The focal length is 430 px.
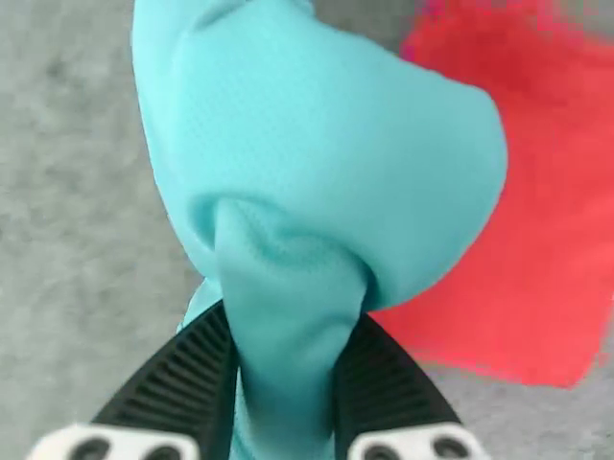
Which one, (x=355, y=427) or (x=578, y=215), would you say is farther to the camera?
(x=578, y=215)

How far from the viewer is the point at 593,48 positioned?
20.7cm

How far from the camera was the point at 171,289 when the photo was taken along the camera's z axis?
224 millimetres

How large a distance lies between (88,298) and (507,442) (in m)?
0.252

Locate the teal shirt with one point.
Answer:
(326, 144)

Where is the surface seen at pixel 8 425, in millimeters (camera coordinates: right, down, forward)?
(-168, 106, 233)

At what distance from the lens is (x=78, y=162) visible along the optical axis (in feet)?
0.679

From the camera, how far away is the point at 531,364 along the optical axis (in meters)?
0.236

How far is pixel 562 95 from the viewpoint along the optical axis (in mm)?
206

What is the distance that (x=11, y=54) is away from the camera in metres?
0.194

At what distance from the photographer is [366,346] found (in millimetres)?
105

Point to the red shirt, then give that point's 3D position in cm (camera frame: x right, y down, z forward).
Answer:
(518, 240), at (10.3, 0.5, 22.0)

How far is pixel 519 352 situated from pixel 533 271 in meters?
0.046

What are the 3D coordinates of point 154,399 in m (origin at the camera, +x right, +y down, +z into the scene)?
(-0.032, 0.033, 0.085)

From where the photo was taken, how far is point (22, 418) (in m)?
0.233

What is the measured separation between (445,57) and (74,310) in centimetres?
22.2

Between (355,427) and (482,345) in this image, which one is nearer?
(355,427)

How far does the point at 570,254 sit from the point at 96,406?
0.862 ft

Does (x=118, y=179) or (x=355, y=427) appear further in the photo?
(x=118, y=179)
